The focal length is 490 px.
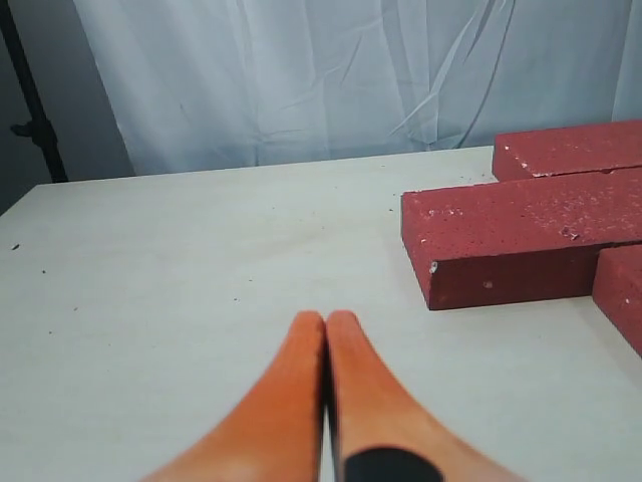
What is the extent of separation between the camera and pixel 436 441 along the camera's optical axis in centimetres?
6.6

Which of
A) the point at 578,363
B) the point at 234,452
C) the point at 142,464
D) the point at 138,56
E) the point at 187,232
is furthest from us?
the point at 138,56

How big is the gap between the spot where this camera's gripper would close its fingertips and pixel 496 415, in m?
0.246

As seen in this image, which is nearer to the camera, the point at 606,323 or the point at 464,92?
the point at 606,323

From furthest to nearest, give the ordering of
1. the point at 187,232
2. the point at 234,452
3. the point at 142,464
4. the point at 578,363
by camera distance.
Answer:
the point at 187,232
the point at 578,363
the point at 142,464
the point at 234,452

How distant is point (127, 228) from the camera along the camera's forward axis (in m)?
0.576

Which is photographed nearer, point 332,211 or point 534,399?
point 534,399

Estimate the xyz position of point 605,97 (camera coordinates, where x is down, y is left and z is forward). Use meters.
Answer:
(-0.169, -0.400, 0.700)

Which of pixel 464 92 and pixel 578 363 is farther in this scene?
pixel 464 92

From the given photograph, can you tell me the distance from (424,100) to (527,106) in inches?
5.73

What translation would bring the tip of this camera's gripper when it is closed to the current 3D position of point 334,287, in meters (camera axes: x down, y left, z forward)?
(0.030, -0.012, 0.326)

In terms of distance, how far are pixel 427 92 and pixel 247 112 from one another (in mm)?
260

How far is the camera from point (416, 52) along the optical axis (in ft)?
2.200

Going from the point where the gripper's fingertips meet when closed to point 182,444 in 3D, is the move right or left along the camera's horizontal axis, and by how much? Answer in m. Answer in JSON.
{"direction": "left", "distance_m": 0.090}

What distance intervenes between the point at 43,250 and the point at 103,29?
30.9 cm

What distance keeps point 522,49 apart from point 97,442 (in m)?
0.653

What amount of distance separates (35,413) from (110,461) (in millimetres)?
81

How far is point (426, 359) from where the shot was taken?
14.29 inches

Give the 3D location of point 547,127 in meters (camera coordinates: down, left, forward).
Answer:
(-0.133, -0.330, 0.723)

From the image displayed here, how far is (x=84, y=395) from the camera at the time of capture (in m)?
0.365

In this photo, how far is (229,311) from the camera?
1.410ft

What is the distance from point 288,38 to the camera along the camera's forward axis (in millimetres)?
663

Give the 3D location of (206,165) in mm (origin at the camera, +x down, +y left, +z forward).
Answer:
(-83, 176, 767)

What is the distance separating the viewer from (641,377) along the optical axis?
1.097 feet

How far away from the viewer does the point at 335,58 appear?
67.6cm

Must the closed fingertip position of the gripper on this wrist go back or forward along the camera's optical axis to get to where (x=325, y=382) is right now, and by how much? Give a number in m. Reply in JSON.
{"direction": "back", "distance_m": 0.022}

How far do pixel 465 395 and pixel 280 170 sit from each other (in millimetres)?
423
